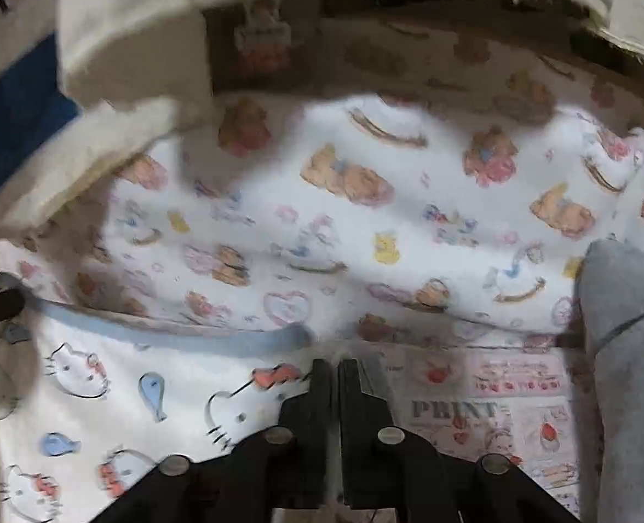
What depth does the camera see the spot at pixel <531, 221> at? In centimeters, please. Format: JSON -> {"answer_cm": 16.3}
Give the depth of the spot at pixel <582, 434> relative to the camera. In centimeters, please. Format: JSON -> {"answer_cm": 13.5}
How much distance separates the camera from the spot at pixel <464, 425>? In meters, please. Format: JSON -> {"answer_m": 0.156}
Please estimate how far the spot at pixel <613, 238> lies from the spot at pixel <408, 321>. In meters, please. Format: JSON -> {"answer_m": 0.150}
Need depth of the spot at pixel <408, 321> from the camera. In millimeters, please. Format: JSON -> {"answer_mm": 210}
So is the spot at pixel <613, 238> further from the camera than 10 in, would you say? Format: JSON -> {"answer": false}
